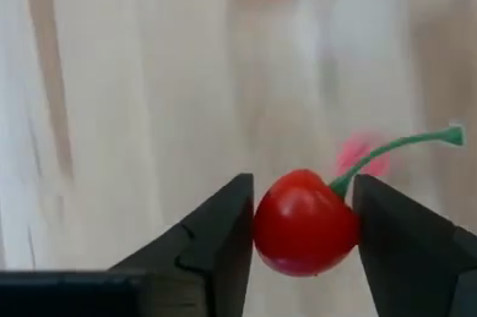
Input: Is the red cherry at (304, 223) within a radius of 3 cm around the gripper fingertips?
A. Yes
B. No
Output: A
